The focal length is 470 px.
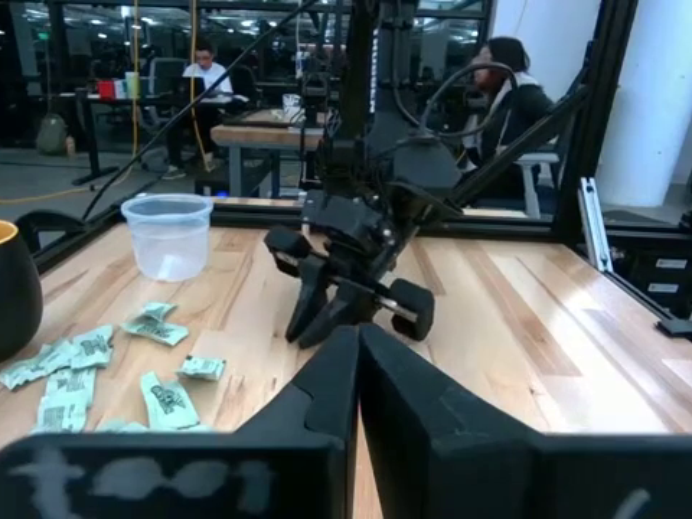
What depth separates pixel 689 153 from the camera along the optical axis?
4.793m

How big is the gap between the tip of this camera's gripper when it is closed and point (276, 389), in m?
0.291

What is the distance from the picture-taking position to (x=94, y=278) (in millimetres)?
543

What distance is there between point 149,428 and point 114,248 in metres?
0.389

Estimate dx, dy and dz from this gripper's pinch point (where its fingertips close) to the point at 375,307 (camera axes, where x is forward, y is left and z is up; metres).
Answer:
(0.357, -0.025, -0.028)

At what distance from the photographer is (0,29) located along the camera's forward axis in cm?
388.8

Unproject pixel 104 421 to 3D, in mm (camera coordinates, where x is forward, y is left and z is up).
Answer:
(329, 177, -119)

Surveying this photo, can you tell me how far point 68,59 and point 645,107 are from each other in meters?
5.070

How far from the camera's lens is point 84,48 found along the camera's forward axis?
153.85 inches

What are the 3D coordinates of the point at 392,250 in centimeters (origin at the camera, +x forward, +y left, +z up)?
(48.6, -4.7, 1.0)

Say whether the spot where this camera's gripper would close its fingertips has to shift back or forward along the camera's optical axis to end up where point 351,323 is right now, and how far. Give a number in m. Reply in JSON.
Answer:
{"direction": "forward", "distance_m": 0.348}

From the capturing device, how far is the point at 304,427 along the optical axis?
0.060 metres

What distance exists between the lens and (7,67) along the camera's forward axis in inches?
157.45

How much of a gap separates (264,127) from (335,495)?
2.150 m

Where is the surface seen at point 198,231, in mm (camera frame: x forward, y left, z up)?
(561, 181, 34)

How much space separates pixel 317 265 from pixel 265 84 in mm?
3425

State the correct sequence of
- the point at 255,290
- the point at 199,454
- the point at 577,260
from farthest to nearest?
the point at 577,260 > the point at 255,290 > the point at 199,454

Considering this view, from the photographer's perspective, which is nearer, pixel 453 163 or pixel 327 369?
pixel 327 369

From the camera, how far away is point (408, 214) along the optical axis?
0.474m

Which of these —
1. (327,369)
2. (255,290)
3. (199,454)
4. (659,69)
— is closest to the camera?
(199,454)

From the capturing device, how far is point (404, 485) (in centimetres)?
7.0

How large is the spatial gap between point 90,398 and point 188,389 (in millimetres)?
73

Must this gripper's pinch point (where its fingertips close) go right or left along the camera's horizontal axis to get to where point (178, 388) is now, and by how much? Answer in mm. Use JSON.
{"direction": "left", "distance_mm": 138}

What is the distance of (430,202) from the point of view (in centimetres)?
45.0

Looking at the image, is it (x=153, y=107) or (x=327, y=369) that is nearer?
(x=327, y=369)

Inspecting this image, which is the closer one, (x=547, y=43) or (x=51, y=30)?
(x=51, y=30)

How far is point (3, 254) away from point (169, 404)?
0.182m
